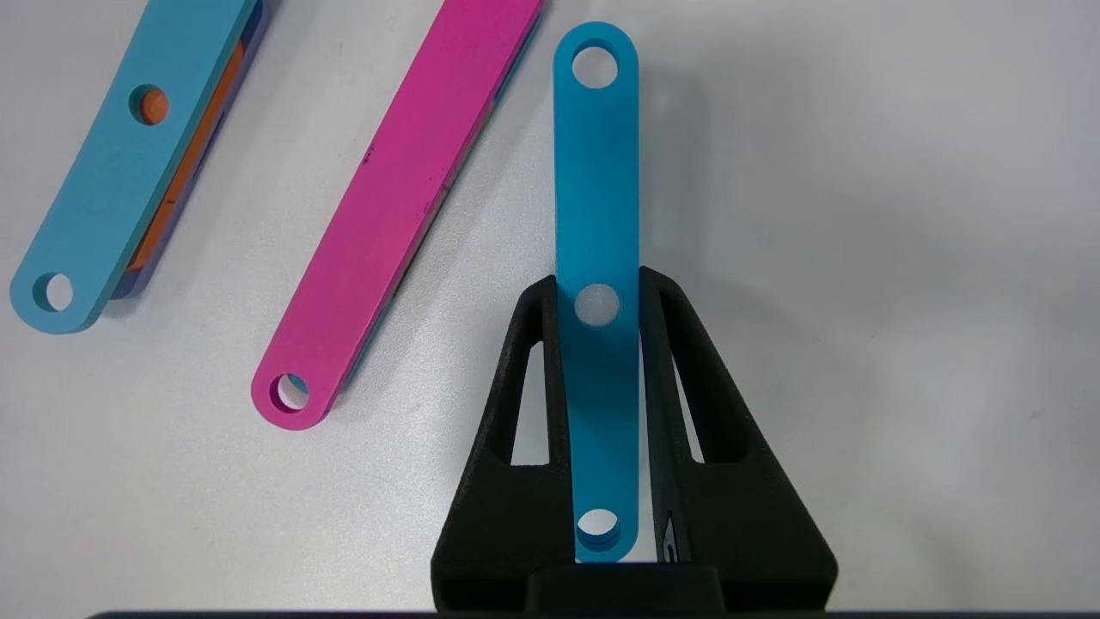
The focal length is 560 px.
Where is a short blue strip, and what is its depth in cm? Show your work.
Location: (597, 173)
Endpoints: (558, 291), (638, 291)
Apparent size = 638 - 558 = 80 px
True size ~ 1.8 cm
Distance = focal length * true size / apparent size = 560 * 1.8 / 80 = 12.6 cm
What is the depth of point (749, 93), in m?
0.14
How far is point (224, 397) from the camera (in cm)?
14.6
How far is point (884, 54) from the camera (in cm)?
13.8
